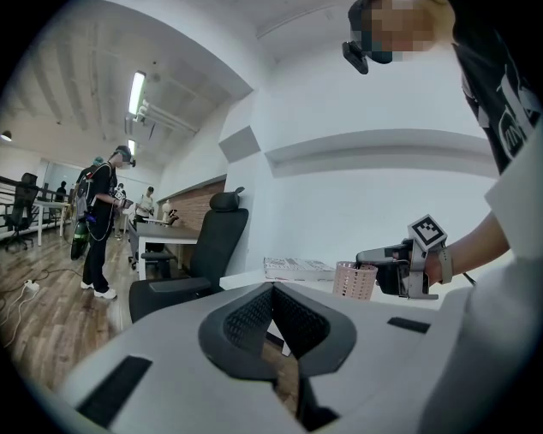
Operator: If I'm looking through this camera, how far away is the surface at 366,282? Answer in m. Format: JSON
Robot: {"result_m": 0.197}
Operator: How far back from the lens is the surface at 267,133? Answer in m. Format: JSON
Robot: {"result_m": 0.944}
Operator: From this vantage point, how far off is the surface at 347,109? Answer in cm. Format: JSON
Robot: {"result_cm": 59.5}
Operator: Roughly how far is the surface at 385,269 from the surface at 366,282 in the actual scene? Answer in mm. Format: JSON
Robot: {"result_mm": 63}
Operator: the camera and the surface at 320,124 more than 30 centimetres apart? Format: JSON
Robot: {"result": true}
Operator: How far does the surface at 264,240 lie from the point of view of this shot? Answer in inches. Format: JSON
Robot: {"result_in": 38.0}
